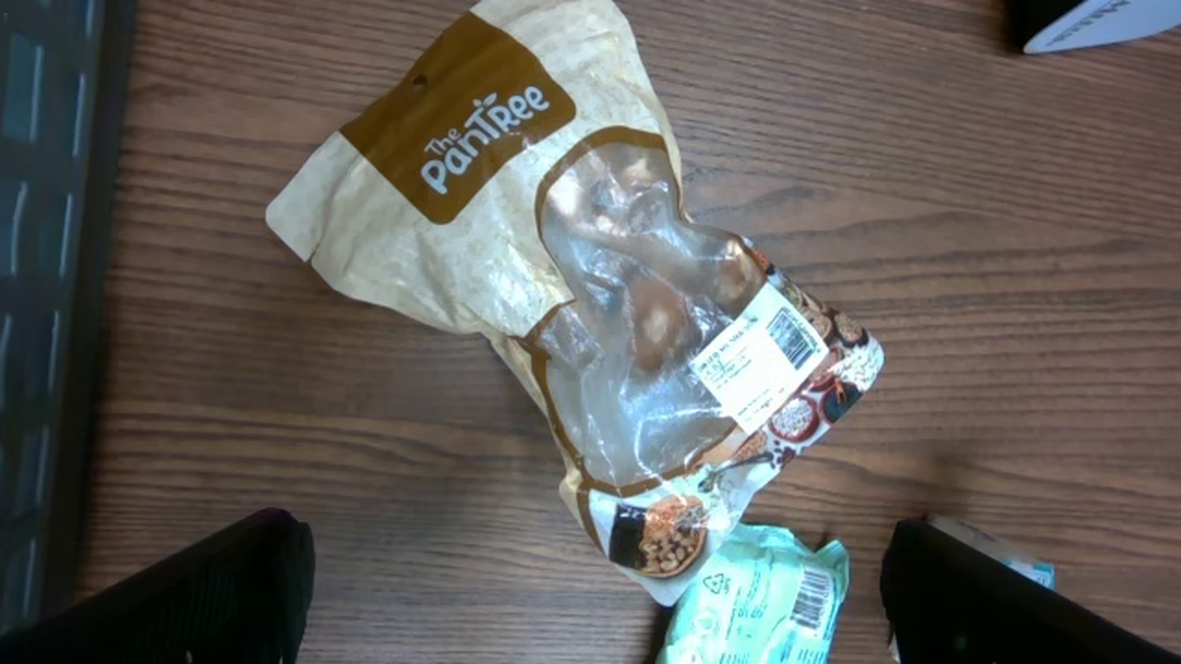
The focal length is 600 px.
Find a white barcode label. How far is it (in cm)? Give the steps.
Position in the image: (757, 362)
Edge pixels: (720, 400), (801, 317)
Span in pixels = √((801 − 720)² + (400 − 317)²) = 116 px
True span ≈ 4.6 cm
Distance from the camera = focal length × true span / span in pixels = 600 × 4.6 / 116 = 23.8 cm
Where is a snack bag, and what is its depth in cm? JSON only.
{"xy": [477, 211], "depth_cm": 19.9}
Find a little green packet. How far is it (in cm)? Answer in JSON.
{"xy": [757, 609], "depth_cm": 25.8}
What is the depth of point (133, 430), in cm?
23.0
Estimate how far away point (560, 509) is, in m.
0.26
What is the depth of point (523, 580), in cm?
26.2
